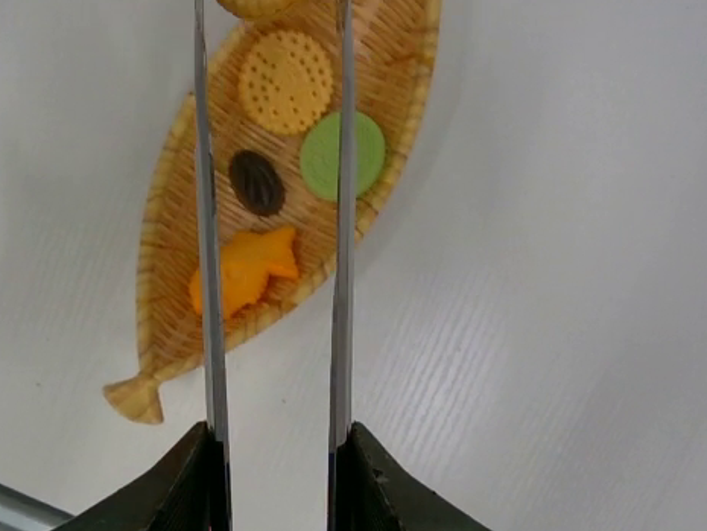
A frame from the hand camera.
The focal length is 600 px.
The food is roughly 4.5 centimetres across.
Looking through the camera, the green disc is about 28.5 centimetres away.
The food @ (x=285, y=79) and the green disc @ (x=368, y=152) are 5.3 centimetres apart.
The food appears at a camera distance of 28.3 centimetres.
